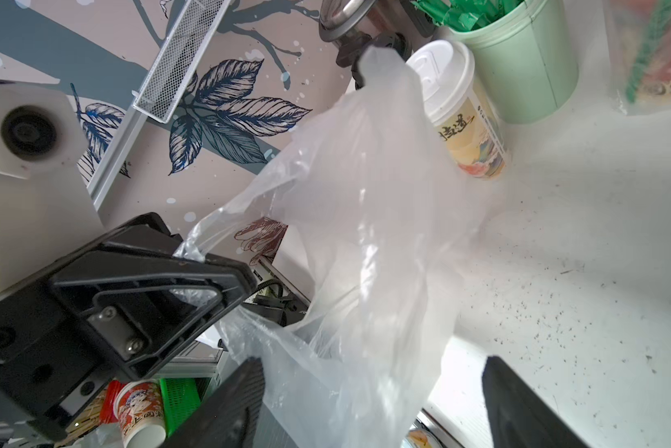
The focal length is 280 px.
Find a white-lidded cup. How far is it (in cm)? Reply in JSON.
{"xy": [457, 108], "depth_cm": 26.4}
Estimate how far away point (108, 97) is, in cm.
52.3
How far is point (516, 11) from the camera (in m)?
0.257
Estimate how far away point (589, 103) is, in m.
0.333
